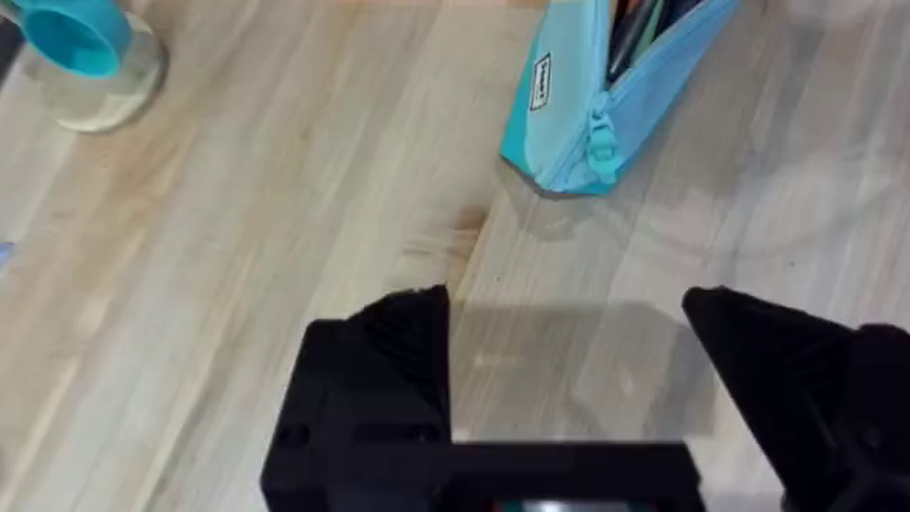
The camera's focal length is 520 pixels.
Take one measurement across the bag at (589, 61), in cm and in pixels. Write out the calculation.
True size ≈ 9.4 cm
Opposite edges: (539, 28), (666, 112)
Apparent size = sqrt((666 - 539)^2 + (112 - 28)^2) = 152 px
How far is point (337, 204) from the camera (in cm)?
36.3
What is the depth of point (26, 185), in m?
0.399
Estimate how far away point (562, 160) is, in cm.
29.0
